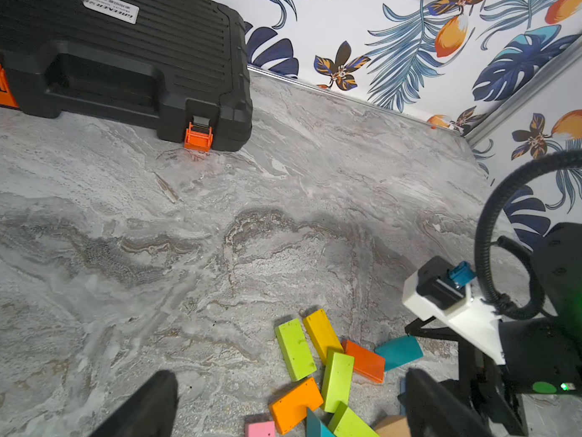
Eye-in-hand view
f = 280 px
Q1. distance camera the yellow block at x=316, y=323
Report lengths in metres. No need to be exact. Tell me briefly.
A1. About 0.37 metres from the camera.

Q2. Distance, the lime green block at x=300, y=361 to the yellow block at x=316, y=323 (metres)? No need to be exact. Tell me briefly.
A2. Estimated: 0.05 metres.

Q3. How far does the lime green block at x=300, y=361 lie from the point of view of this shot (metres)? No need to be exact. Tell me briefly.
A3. Approximately 0.34 metres.

